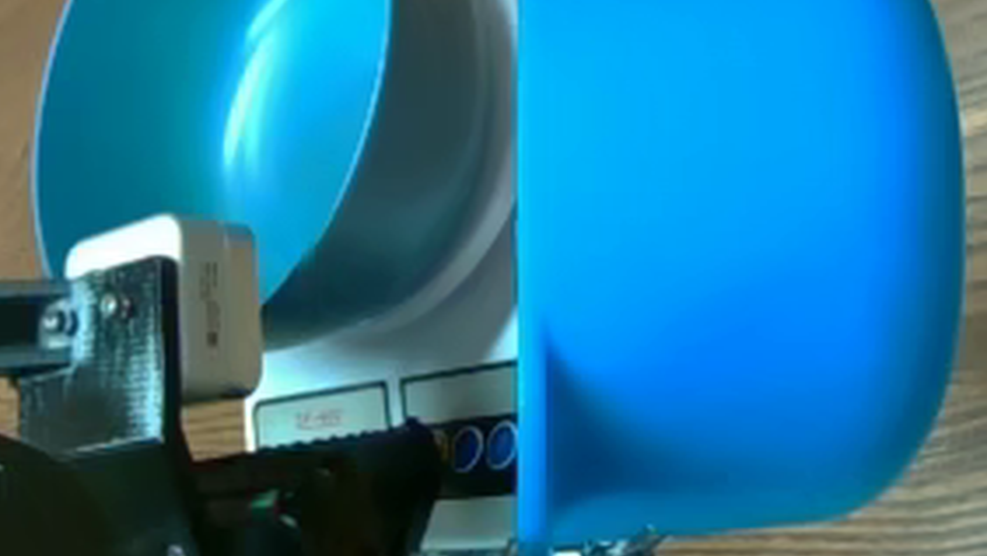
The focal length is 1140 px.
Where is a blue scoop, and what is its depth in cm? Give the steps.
Location: (740, 134)
Endpoints: (519, 208), (960, 208)
Apparent span = 960 - 519 = 441 px
Physical span ≈ 3.7 cm
Depth = focal length * physical span / apparent span = 1140 * 3.7 / 441 = 9.6 cm
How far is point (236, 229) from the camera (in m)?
0.265
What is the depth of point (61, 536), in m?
0.164
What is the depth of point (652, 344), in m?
0.089
